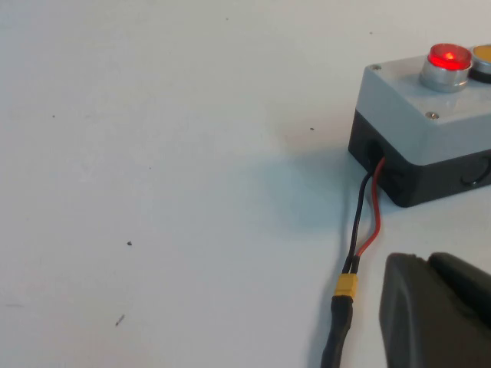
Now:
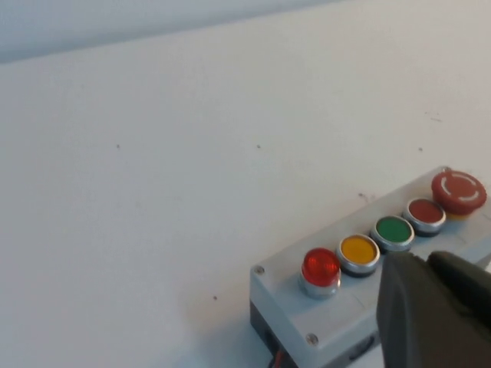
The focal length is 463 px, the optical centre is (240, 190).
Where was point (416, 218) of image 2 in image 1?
out of view
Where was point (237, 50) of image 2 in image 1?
out of view
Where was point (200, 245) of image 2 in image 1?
[301, 91]
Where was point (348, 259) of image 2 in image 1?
[482, 59]
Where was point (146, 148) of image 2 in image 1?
[255, 19]
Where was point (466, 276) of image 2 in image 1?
on the gripper
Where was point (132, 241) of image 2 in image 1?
[232, 79]
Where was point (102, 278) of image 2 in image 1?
[200, 100]
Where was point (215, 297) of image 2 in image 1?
[312, 128]
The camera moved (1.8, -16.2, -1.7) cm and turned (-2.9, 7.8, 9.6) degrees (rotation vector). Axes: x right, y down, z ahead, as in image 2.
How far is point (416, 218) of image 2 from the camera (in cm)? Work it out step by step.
Match in image 1: out of view, so can't triangulate
Depth ~ 34.4 cm
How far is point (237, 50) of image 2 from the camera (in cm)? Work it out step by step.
Match in image 1: out of view, so can't triangulate
Depth ~ 65.9 cm
